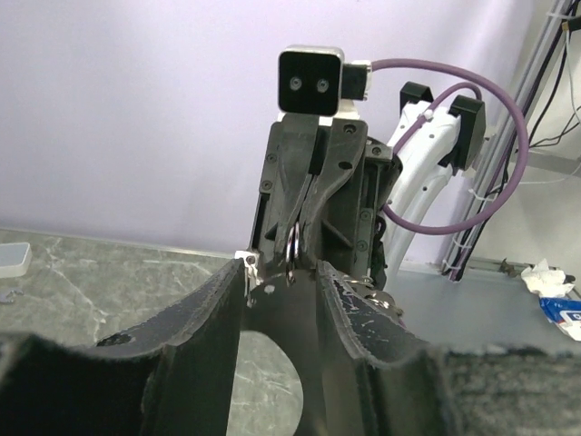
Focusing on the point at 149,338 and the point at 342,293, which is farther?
the point at 342,293

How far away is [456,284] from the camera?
0.79 m

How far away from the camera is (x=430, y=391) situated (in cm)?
3.2

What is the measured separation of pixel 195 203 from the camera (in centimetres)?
77.8

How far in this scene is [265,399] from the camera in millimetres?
519

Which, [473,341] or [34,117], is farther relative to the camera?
[34,117]

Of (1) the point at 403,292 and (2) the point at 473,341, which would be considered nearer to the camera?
(2) the point at 473,341

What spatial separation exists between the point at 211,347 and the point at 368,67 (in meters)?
0.22

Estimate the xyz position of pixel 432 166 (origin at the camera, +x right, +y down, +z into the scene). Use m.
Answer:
(0.157, -0.057, 0.431)

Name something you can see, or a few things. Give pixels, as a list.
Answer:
- keyring (294, 244)

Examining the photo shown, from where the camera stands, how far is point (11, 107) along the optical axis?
0.69 m

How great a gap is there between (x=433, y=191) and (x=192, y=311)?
44.7 cm

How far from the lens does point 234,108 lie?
2.243ft

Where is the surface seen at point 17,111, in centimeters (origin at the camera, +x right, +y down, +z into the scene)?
(-48.2, -18.9, 69.4)

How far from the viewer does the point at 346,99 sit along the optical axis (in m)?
0.26

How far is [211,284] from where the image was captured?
0.11 meters

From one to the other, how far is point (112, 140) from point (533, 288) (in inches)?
34.49

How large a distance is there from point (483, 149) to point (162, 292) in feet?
2.03
